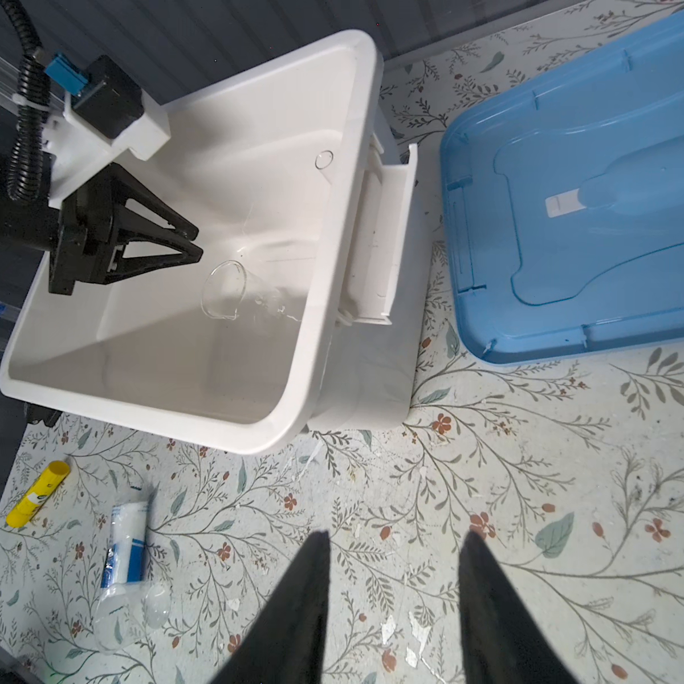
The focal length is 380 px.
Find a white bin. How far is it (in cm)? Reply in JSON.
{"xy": [119, 352], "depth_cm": 38.1}
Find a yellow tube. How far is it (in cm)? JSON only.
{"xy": [58, 468], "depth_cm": 52.0}
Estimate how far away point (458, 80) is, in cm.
41.2
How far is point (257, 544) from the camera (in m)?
0.361
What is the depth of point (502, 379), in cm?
30.4
